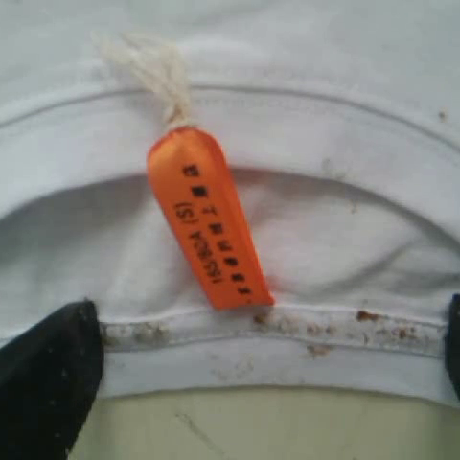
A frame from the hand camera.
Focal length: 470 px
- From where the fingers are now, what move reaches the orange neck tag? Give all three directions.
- 1.3 cm to the left / 3.6 cm up / 1.1 cm back
